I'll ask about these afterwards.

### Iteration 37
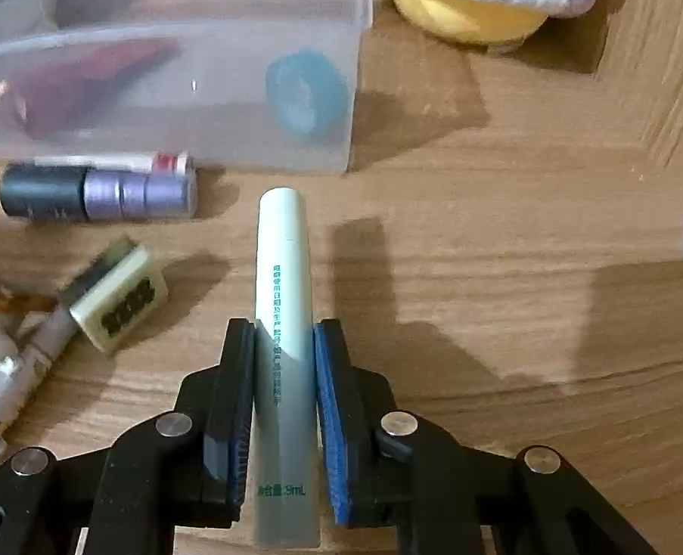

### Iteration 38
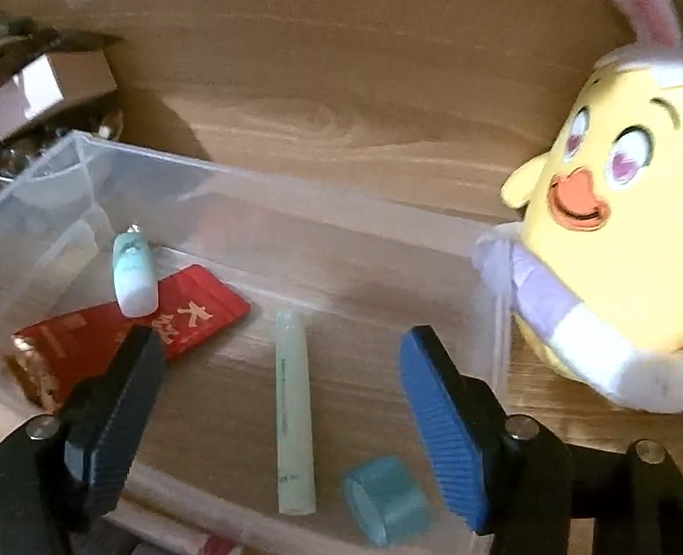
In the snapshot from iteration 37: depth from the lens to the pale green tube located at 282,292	0.119m
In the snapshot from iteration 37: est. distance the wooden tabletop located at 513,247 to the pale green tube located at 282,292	0.108m
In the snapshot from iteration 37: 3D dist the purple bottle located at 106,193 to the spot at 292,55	0.092m
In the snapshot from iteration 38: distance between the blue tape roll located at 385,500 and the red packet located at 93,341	0.157m
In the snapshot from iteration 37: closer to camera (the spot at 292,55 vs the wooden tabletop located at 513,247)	the spot at 292,55
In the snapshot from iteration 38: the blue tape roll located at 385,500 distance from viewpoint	0.164m
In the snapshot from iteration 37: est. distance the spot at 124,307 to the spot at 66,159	0.093m
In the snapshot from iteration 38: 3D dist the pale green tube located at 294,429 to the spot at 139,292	0.113m
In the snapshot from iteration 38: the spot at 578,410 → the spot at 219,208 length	0.238m
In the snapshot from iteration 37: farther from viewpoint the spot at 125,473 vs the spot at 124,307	the spot at 124,307
